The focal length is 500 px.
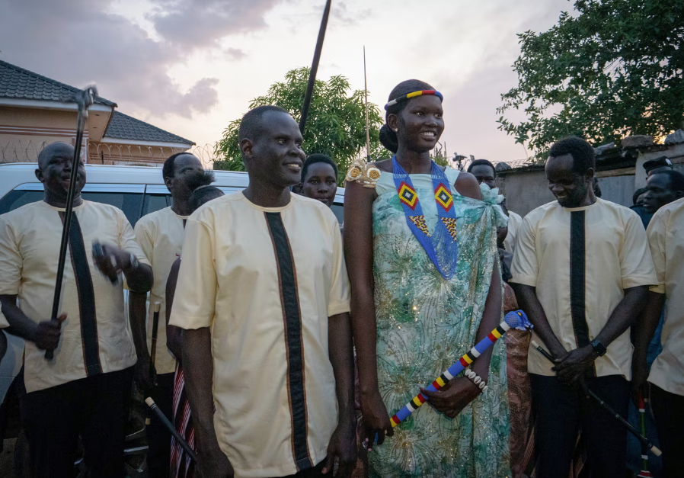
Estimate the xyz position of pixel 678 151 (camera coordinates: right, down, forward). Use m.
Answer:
(6.04, -1.57, 9.04)

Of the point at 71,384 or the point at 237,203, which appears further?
the point at 71,384

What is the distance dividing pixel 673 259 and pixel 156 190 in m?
3.58

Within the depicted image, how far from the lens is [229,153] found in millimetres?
17156

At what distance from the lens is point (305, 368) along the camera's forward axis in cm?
192

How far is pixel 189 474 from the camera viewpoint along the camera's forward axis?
2.37 meters

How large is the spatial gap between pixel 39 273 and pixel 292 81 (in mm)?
15281

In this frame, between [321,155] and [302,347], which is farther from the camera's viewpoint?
[321,155]

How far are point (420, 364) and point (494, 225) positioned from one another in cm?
68

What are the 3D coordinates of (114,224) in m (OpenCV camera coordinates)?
(-1.36, -0.09, 3.02)

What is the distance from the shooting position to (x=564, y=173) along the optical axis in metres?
2.81

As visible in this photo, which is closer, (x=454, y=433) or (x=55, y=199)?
(x=454, y=433)

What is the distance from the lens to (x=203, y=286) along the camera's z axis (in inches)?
72.4

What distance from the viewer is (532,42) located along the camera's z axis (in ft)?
46.4

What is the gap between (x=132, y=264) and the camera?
283cm

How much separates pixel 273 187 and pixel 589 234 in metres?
1.77

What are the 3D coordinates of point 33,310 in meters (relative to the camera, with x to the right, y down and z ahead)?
(-1.65, 0.38, 2.70)

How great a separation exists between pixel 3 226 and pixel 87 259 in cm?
45

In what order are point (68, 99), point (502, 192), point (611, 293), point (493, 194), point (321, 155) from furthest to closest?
point (502, 192) → point (321, 155) → point (611, 293) → point (493, 194) → point (68, 99)

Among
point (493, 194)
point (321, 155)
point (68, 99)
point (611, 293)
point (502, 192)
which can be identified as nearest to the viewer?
point (68, 99)

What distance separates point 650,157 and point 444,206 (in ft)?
31.8

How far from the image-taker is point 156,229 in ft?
11.4

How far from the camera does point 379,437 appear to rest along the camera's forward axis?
6.66 ft
